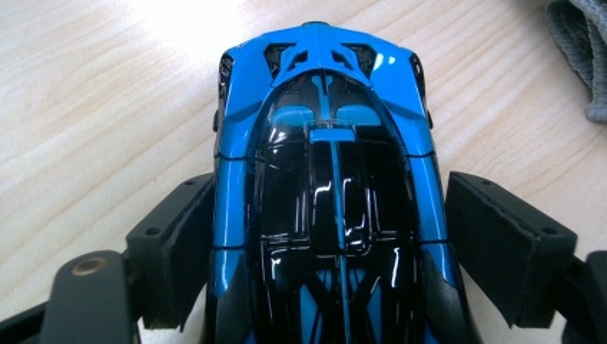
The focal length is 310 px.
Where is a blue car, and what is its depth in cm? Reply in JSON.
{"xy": [335, 268], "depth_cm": 7.0}
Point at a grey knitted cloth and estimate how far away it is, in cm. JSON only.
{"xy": [576, 17], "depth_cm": 13.9}
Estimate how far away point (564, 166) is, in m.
0.11
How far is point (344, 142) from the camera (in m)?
0.08
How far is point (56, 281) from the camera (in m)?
0.06
